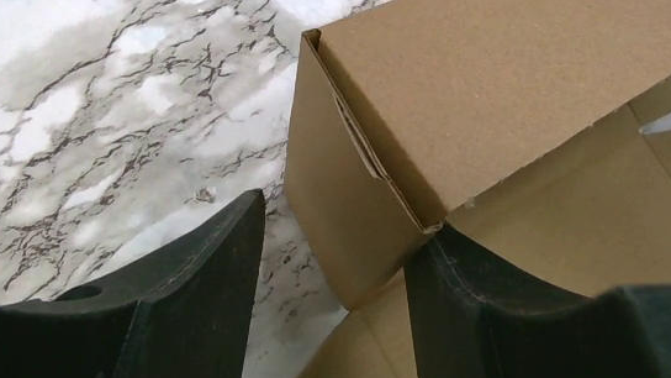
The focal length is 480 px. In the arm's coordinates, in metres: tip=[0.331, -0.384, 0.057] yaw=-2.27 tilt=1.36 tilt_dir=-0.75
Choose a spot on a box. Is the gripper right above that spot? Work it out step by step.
Box: pixel (480, 103)
Where the gripper would land: (330, 204)
Error right in the image ≈ 0.019 m
Error up in the image ≈ 0.003 m
Image right, in the arm's axes = (cos(yaw), sin(yaw)) = (cos(-2.27), sin(-2.27)) = (-0.644, -0.765)
Image up, in the arm's axes = (-sin(yaw), cos(yaw)) = (0.765, -0.644)
Move = error right · image right + error up · image up = 0.019 · (-0.644, -0.765) + 0.003 · (0.765, -0.644) = (-0.010, -0.016) m
New position = tip + move = (0.331, -0.384) + (-0.010, -0.016) = (0.321, -0.400) m
Length of the move = √((-0.010)² + (-0.016)²) = 0.019 m
Lined up (within 0.02 m)? 0.019 < 0.02, so yes
